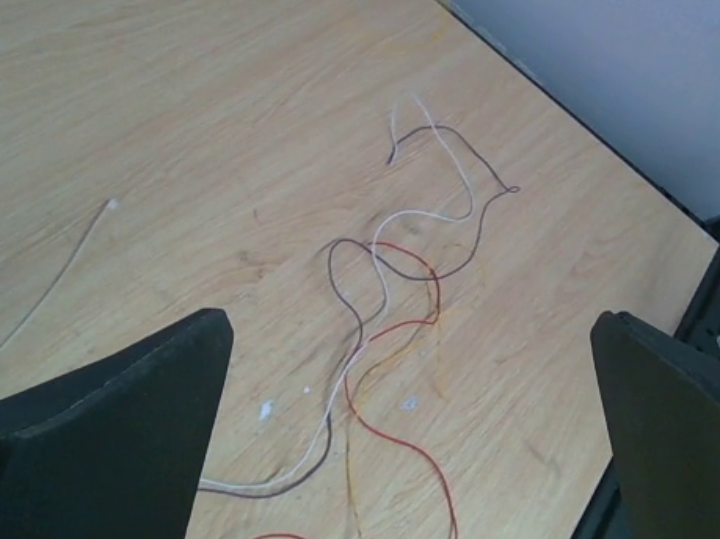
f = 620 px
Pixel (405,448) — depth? 480 mm
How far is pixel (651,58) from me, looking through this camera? 708 mm
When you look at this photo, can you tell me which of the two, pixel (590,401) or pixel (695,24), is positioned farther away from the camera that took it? pixel (695,24)
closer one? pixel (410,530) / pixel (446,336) pixel (410,530)
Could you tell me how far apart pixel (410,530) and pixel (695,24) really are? 613 mm
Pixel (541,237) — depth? 630 mm
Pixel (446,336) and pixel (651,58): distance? 449 mm
